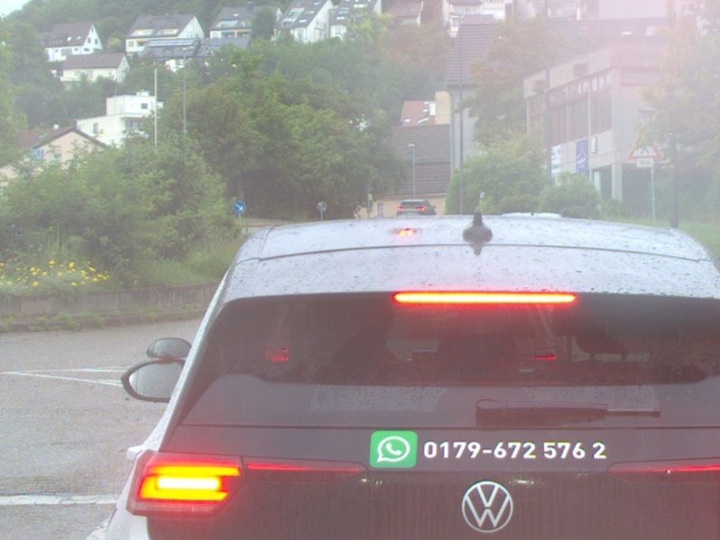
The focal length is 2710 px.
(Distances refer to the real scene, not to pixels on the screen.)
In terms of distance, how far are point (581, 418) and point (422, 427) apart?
0.34m

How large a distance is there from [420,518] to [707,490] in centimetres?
63

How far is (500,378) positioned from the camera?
227 inches

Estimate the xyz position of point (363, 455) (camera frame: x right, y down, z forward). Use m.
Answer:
(0.01, 0.40, 5.83)

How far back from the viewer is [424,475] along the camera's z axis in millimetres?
5802

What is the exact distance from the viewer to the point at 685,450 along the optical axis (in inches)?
228

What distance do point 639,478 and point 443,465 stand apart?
1.41 feet

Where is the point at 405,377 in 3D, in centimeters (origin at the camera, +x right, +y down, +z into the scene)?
(10, 23, 585)

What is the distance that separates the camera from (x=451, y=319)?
19.5 ft

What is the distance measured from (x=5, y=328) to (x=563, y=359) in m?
29.5

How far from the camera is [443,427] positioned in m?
5.80

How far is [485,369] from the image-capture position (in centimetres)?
580

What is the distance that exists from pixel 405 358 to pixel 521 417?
0.91 feet

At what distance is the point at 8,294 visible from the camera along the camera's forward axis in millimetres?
35923

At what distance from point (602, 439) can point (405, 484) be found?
43 cm

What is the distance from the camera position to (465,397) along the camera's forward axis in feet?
19.1

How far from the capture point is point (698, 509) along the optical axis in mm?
5794

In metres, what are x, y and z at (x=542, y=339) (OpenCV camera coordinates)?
(0.39, 0.15, 5.80)
